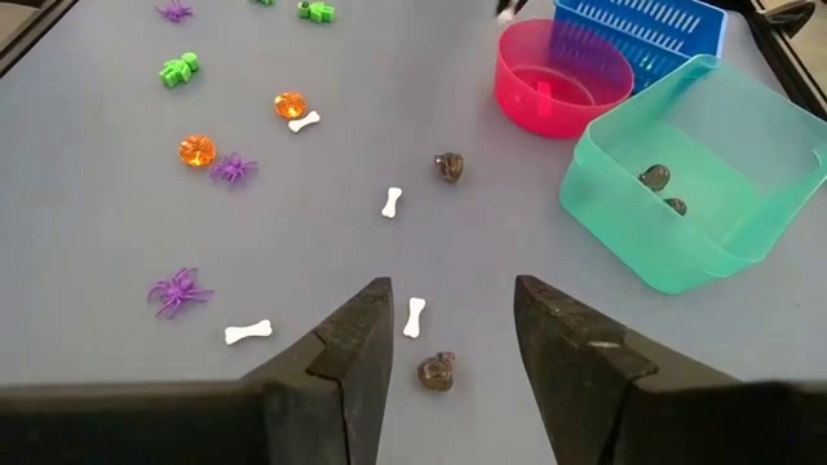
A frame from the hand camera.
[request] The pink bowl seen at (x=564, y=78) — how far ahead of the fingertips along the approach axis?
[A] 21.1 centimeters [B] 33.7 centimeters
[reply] B
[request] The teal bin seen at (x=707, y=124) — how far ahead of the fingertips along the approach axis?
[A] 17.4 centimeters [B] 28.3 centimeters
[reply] B
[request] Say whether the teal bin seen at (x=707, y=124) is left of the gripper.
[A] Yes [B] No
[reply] B
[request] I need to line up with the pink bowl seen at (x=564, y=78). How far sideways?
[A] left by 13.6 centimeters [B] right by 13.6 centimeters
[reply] B
